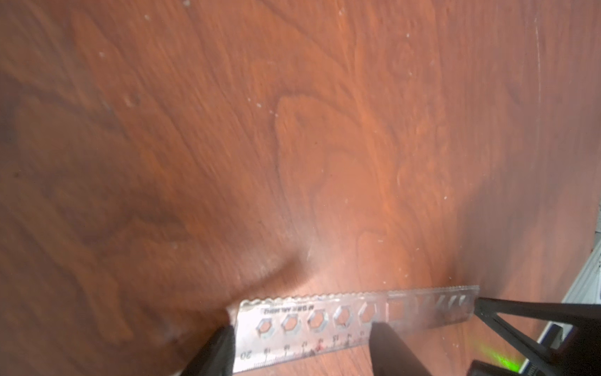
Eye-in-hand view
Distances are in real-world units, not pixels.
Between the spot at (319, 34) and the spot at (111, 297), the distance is 0.115 m.
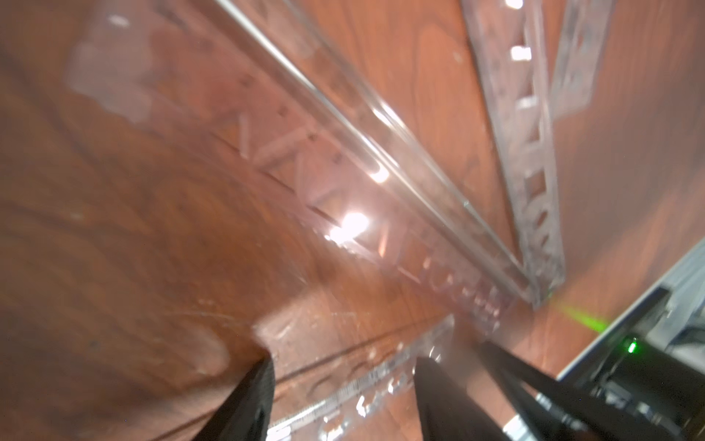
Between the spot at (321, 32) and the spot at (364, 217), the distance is 0.053 m.
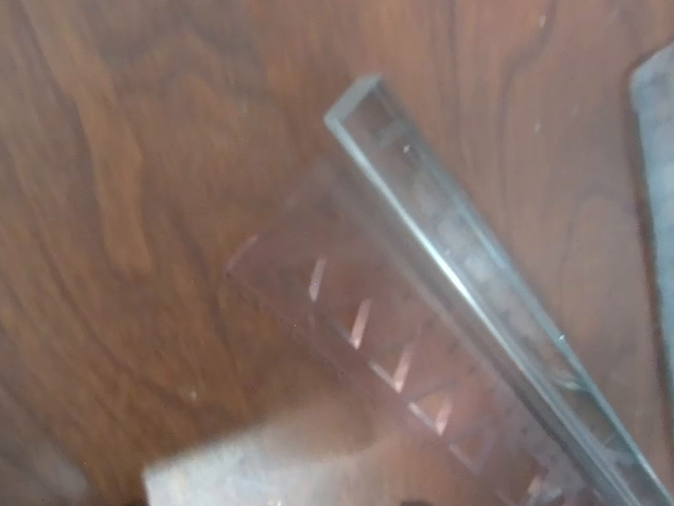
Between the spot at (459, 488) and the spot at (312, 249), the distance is 0.084 m.
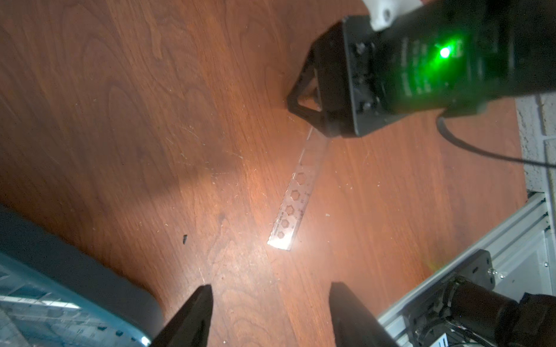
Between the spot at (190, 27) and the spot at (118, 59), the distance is 0.070 m.
